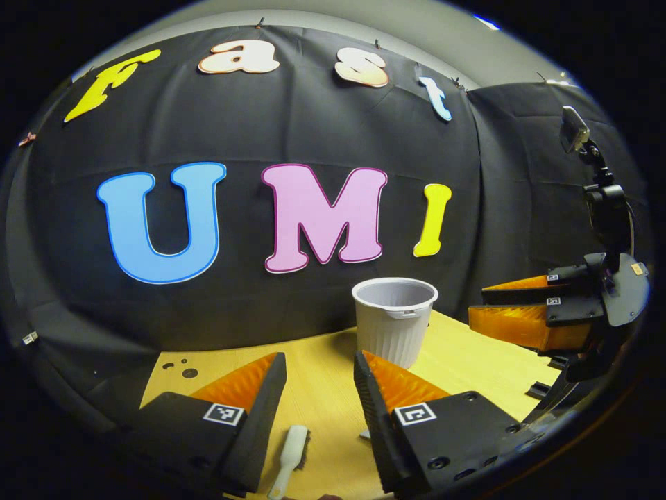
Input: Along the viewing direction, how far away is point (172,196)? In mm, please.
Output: 327
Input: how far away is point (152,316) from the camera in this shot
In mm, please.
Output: 365
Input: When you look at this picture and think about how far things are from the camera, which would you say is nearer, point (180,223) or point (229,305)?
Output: point (180,223)
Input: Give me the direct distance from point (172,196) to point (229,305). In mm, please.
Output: 286
